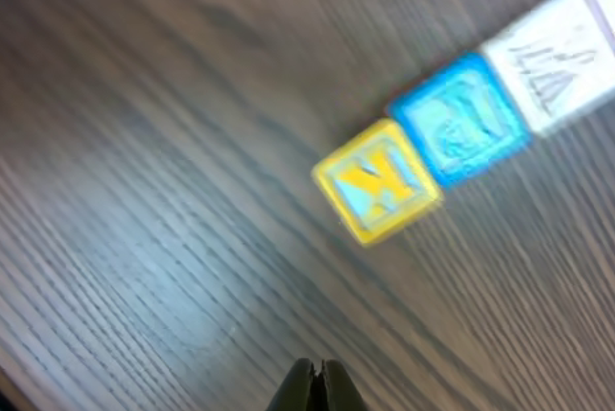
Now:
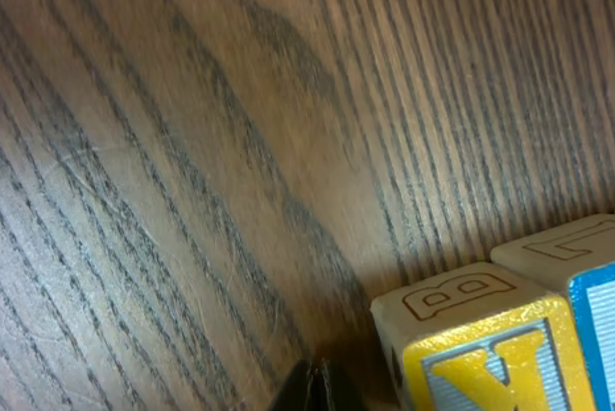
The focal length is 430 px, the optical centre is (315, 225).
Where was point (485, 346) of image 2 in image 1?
[361, 159]
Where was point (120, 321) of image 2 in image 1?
[191, 212]
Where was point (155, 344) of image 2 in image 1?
[213, 220]
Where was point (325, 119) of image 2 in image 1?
[265, 60]
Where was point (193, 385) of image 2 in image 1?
[240, 238]
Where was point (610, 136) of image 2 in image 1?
[449, 9]
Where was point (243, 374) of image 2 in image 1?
[265, 225]
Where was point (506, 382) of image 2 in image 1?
[378, 176]
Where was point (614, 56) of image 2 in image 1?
out of view
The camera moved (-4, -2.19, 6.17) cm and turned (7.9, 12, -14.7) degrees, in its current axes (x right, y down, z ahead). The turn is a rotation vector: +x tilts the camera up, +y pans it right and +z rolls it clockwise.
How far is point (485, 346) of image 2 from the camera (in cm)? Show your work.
In image 1: (361, 159)
Lens distortion: small
With the camera's turn undone = (361, 159) rotated by (-7.9, -12, 14.7) degrees = (279, 221)
Shift in x = 279 - 485 = -206 px
Pixels from centre = 279 - 315 = -36 px
Depth = (focal length * move right - pixels from centre * move ahead) / shift = (430 * (-4) - (-36) * 6.17) / (-206) = (-1720 - (-222.12)) / (-206) = -1497.88 / (-206) = 7.3 cm
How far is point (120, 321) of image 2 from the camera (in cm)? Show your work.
In image 1: (191, 212)
Lens distortion: small
With the camera's turn undone = (191, 212) rotated by (-7.9, -12, 14.7) degrees = (87, 226)
Shift in y = 226 - 321 = -95 px
Pixels from centre = 226 - 225 = 1 px
Depth = (focal length * move down - pixels from centre * move ahead) / shift = (430 * (-2.19) - 1 * 6.17) / (-95) = (-941.7 - 6.17) / (-95) = -947.87 / (-95) = 10.0 cm
